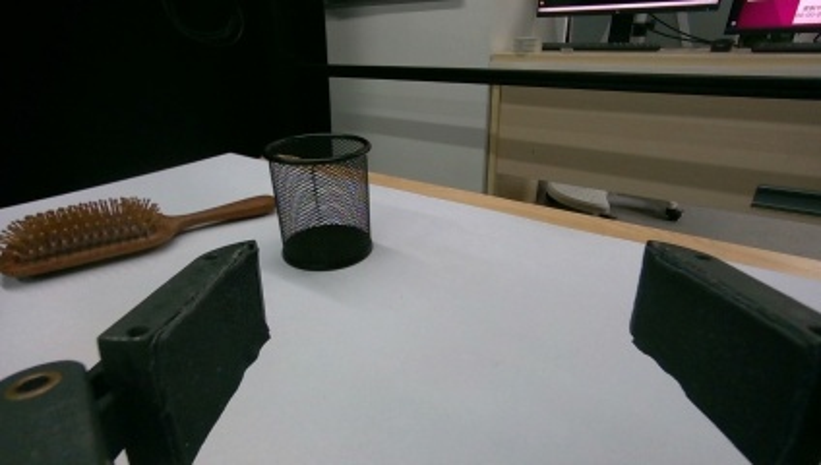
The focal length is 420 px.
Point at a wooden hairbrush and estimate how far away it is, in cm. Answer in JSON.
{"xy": [72, 237], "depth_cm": 36.3}
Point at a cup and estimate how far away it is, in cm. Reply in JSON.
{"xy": [318, 161], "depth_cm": 31.3}
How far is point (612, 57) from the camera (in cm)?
123.6
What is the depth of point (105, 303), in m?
0.32
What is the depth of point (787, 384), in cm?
6.1
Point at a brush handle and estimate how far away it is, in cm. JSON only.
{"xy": [252, 208], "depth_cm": 45.8}
